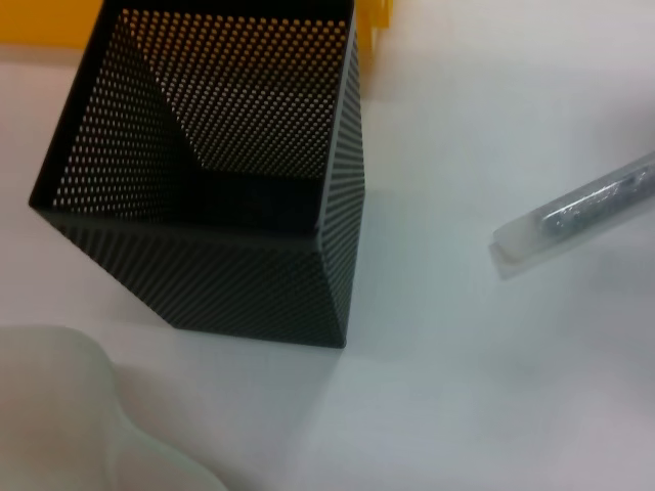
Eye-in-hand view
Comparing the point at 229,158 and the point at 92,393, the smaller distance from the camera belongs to the point at 92,393.
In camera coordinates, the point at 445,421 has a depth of twenty-two centimetres.
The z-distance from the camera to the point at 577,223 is twenty-four centimetres.
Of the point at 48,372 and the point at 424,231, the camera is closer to the point at 48,372.
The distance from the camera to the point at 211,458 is twenty-three centimetres.
